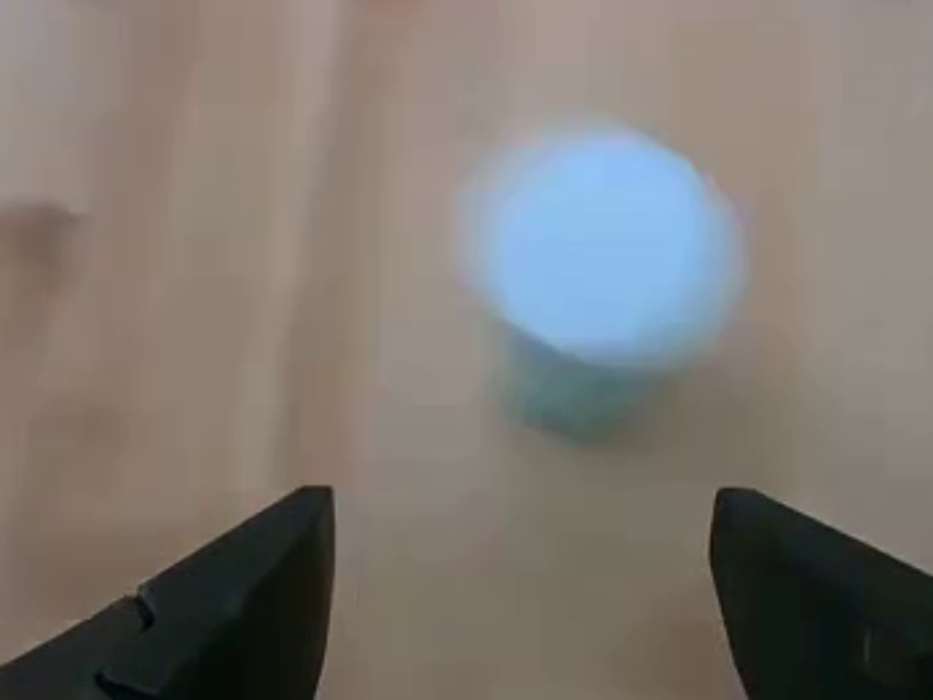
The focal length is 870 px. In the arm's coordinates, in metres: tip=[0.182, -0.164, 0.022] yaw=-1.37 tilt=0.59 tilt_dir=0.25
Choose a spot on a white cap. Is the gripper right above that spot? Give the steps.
White cap: at (599, 272)
Spot straight below the gripper: (528, 546)
Offset right in the picture ~ 0.005 m
Offset up in the picture ~ 0.026 m
Picture right, in the arm's axes = (cos(yaw), sin(yaw)) = (cos(-1.37), sin(-1.37)) = (0.199, -0.980)
Picture up, in the arm's axes = (-sin(yaw), cos(yaw)) = (0.980, 0.199)
Move = offset right * picture right + offset up * picture up = 0.005 * (0.199, -0.980) + 0.026 * (0.980, 0.199) = (0.026, 0.000) m
Target = tip + move = (0.182, -0.164) + (0.026, 0.000) = (0.208, -0.164) m
Length of the move = sqrt(0.026**2 + 0.000**2) = 0.026 m
Lined up (within 0.02 m)? 0.026 >= 0.02, so no
